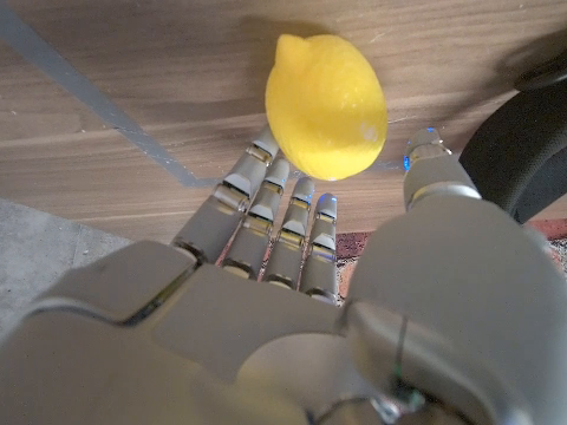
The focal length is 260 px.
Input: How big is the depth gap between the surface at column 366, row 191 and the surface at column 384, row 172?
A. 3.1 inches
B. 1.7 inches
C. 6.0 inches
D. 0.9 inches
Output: B.
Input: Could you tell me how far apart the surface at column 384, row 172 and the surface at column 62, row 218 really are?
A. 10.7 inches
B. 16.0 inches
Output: B.
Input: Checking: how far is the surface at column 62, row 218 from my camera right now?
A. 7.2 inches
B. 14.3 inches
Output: B.
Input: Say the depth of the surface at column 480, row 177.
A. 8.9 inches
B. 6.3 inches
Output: B.
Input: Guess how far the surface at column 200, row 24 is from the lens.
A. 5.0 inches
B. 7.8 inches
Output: A.
